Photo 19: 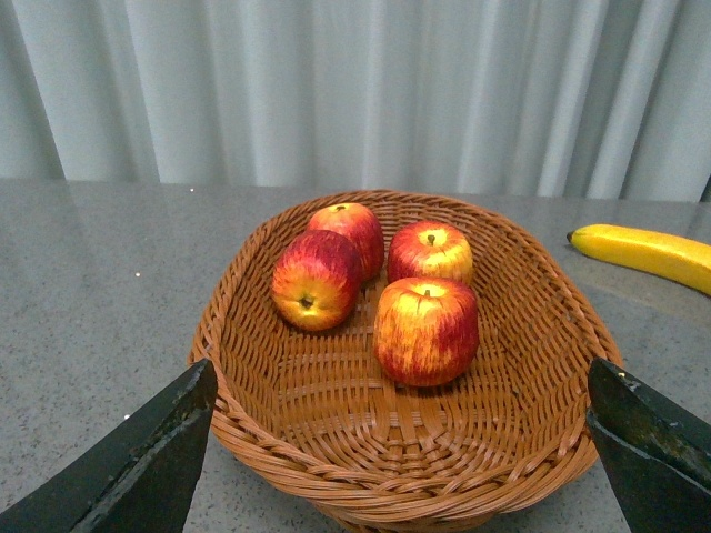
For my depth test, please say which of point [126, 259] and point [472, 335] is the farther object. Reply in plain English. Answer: Point [126, 259], I'd say.
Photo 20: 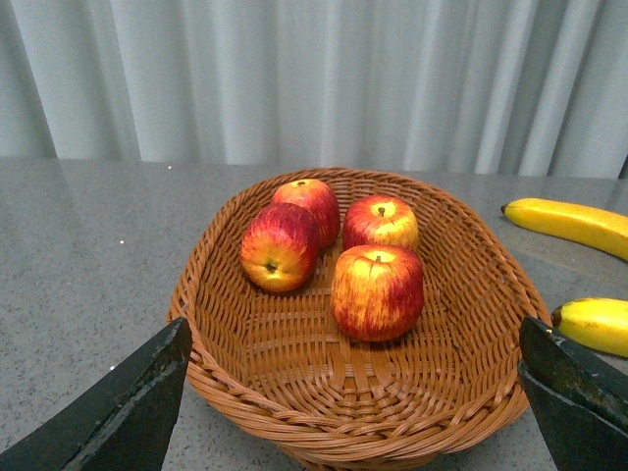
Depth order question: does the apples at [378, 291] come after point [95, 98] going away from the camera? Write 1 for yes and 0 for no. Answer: 0
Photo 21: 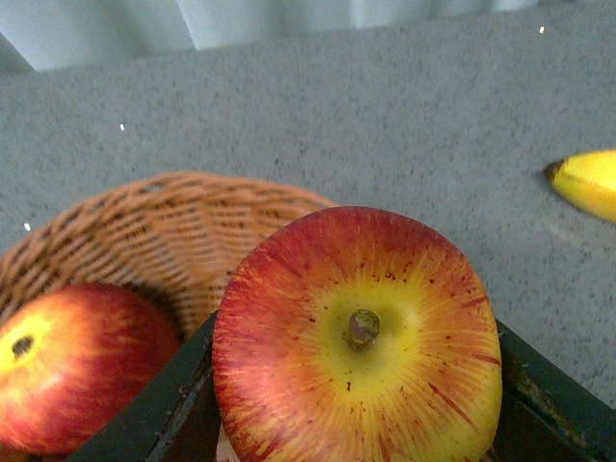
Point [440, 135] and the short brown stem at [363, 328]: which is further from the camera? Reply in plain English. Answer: It would be point [440, 135].
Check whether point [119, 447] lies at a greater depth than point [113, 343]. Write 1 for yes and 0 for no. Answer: 0
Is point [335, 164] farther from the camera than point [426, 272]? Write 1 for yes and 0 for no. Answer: 1
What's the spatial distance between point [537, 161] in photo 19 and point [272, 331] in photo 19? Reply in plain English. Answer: The distance is about 509 mm.
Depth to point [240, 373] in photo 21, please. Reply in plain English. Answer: Roughly 72 mm.
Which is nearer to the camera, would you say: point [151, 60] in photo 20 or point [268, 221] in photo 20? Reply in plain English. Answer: The nearer one is point [268, 221] in photo 20.
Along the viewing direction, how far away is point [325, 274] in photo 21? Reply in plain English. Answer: 77 mm.
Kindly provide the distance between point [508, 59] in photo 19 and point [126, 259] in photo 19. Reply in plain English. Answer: That's roughly 528 mm.
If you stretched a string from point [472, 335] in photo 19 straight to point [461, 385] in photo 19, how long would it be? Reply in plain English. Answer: Estimated: 43 mm.
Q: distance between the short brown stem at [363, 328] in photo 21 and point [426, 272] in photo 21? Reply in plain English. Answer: Roughly 18 mm.
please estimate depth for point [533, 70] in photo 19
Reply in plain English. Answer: Its depth is about 594 mm.
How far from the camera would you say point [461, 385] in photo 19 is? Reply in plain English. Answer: 292 mm or so.
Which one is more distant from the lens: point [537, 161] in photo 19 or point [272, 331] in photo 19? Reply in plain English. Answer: Probably point [537, 161] in photo 19.
